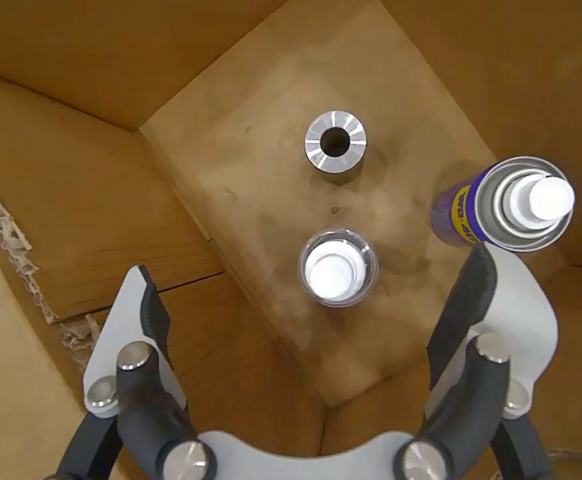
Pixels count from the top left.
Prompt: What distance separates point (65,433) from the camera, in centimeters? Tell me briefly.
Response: In this image, the depth of point (65,433) is roughly 11.9 cm.

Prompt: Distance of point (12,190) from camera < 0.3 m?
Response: Yes

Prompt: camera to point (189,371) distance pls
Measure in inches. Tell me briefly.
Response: The distance between the lens and point (189,371) is 6.8 in.

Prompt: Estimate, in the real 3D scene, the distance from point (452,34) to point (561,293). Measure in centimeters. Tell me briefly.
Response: Point (452,34) and point (561,293) are 17.6 cm apart.

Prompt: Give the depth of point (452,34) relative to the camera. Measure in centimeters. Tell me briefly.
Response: Relative to the camera, point (452,34) sits at a depth of 17.9 cm.

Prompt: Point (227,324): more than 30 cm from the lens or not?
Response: No

